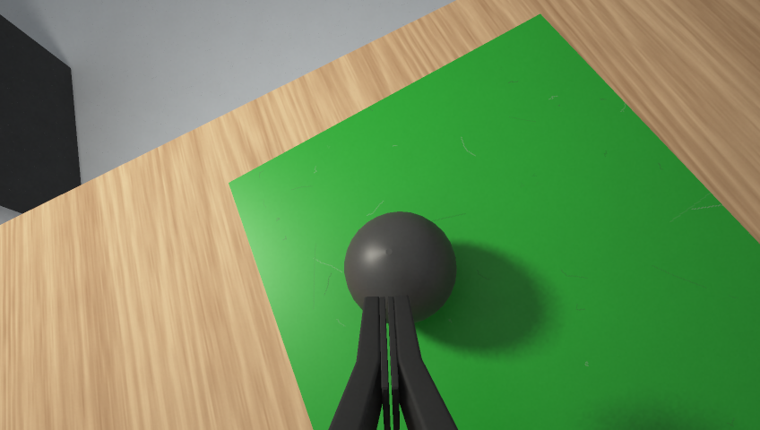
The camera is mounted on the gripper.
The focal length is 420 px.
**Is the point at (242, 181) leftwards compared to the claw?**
yes

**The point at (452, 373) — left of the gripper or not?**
no

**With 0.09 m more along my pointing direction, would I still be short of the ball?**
no

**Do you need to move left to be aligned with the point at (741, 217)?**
no

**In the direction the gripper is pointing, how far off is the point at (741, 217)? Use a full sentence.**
In the gripper's forward direction, the gap from the tips to the point at (741, 217) measures 0.068 m.

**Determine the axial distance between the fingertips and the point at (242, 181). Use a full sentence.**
The fingertips would come level with the point at (242, 181) after a forward move of 0.148 m.

